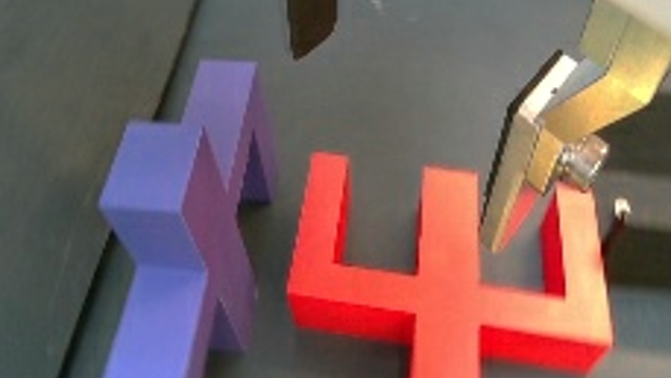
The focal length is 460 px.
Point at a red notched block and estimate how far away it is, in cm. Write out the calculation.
Position in the image: (449, 317)
Edge pixels: (292, 279), (610, 326)
Apparent size = √((610 - 292)² + (326 - 279)²) = 321 px
Real size ≈ 15.4 cm
Depth = focal length · real size / apparent size = 460 · 15.4 / 321 = 22.1 cm
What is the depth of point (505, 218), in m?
0.132
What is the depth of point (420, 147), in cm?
30.1
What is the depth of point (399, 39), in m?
0.346
